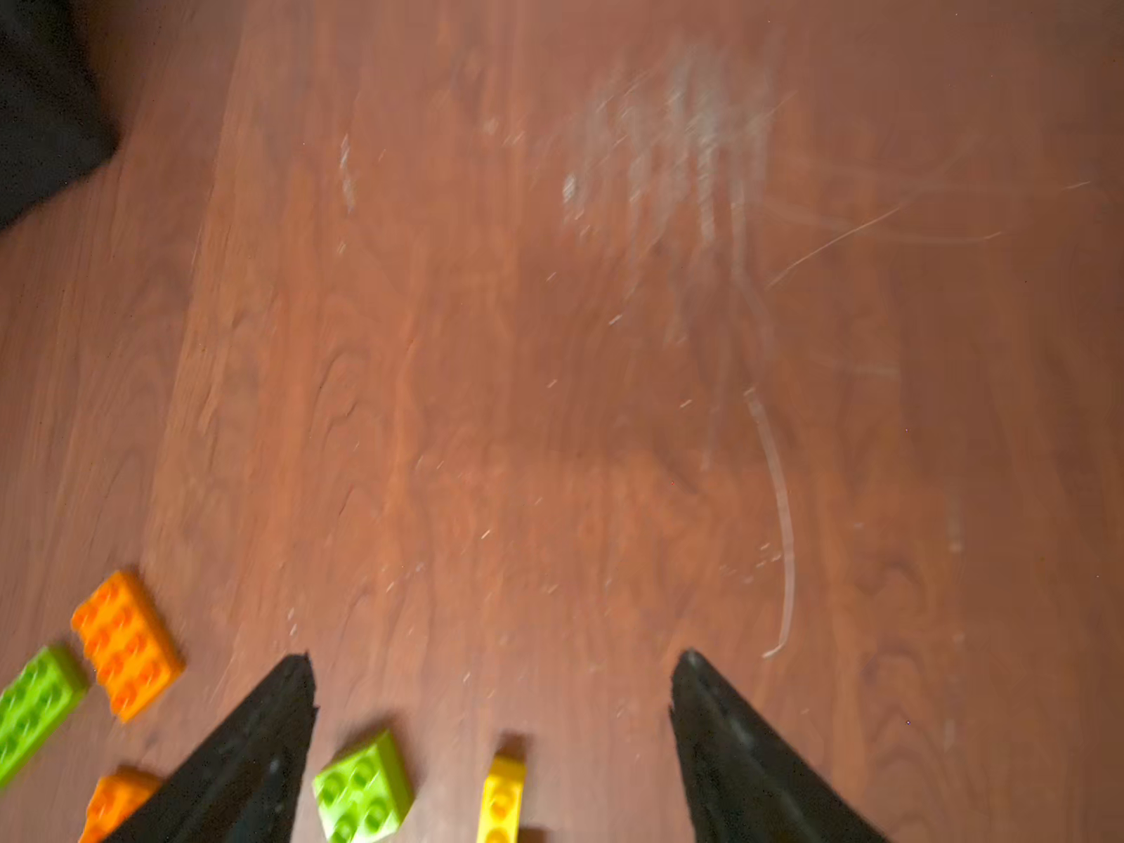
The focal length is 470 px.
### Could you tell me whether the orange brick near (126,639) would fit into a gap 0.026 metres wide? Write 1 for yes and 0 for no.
0

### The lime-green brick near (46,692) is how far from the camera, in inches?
around 9.9 inches

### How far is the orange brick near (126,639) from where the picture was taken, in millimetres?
around 248 millimetres

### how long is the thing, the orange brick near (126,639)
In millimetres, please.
around 63 millimetres

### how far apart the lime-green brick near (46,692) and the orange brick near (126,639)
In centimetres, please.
around 5.3 centimetres

